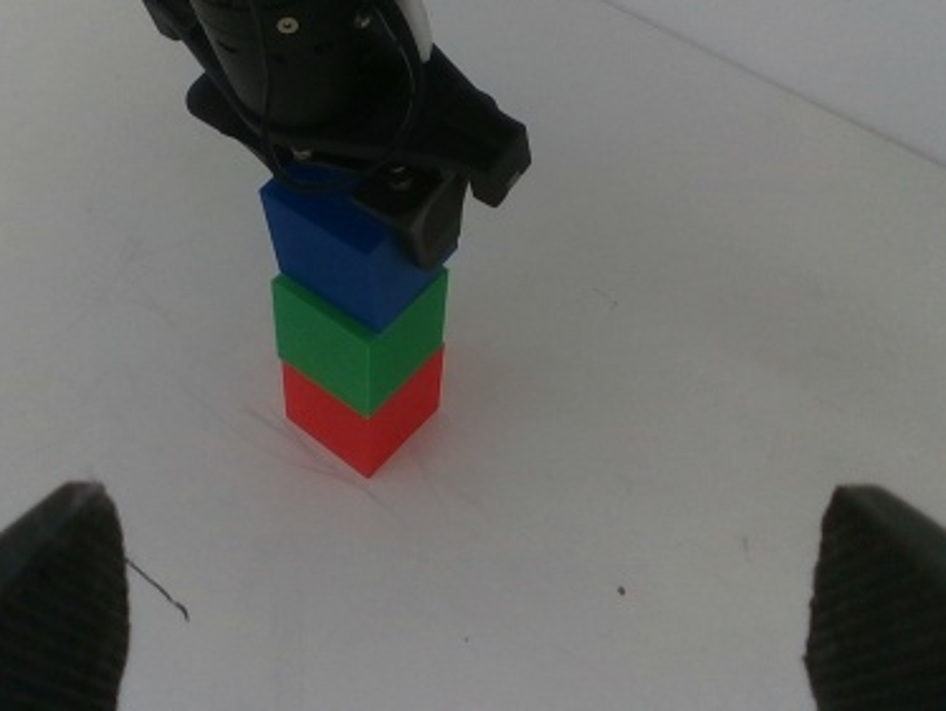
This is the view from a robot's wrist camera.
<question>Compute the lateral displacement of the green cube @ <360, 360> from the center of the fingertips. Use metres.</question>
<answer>0.027 metres left.</answer>
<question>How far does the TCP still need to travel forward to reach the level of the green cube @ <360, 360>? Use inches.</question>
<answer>11.8 inches.</answer>
